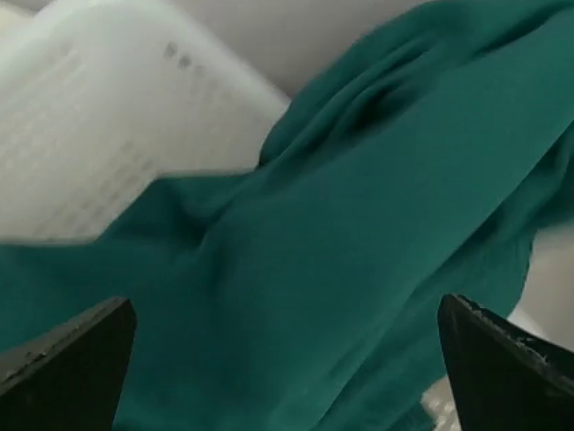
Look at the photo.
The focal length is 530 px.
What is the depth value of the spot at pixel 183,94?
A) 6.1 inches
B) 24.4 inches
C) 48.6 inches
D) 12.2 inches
D)
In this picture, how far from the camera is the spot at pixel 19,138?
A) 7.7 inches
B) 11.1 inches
B)
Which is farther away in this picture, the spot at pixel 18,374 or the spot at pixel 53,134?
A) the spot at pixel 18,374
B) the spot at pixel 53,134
B)
